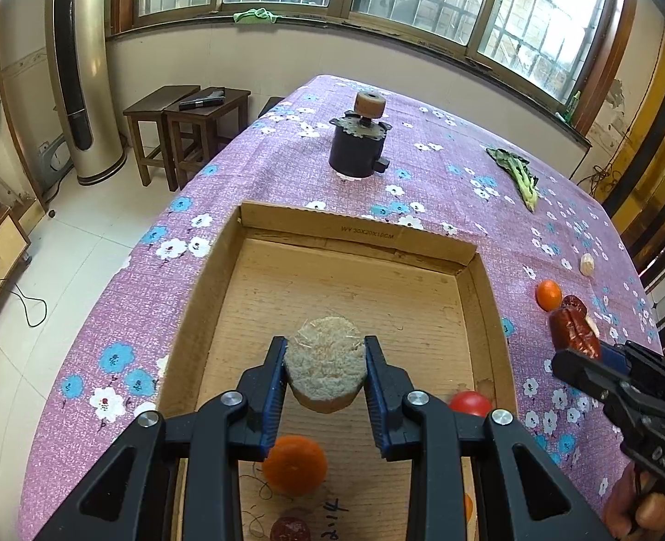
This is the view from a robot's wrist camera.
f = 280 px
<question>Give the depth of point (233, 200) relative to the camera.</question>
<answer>24.2 cm.</answer>
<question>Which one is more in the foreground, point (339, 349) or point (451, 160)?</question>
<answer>Point (339, 349).</answer>
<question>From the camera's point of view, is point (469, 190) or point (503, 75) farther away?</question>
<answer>Point (503, 75).</answer>
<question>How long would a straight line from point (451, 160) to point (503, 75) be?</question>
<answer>109.5 cm.</answer>
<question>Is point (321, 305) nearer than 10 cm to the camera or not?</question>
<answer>Nope.</answer>
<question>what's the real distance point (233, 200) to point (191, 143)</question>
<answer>141.1 cm.</answer>
